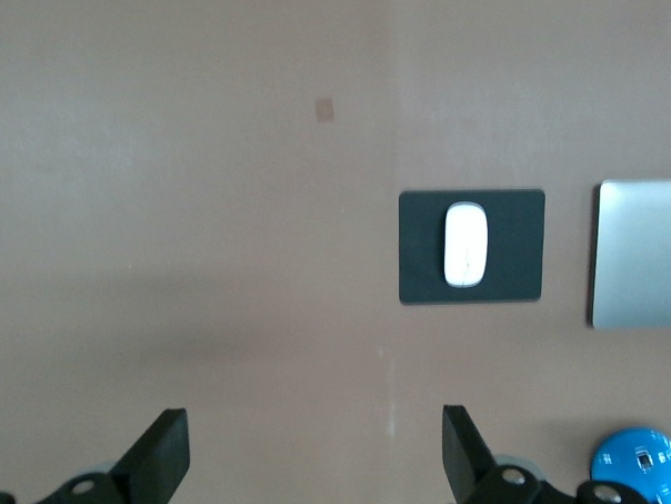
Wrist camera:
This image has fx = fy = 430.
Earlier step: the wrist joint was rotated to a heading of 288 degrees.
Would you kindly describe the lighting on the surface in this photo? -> The lighting is soft and somewhat dim, with faint reflections on the surface.
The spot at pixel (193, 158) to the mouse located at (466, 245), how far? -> 392 mm
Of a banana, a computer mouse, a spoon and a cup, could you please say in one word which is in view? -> Mouse
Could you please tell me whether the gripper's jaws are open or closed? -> Open, spread apart
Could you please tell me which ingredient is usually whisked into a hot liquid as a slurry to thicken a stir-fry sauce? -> Cornstarch mixed with water
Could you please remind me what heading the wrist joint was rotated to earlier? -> The wrist joint was rotated to a heading of 288 degrees.
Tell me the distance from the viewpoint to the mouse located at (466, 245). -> 600 mm
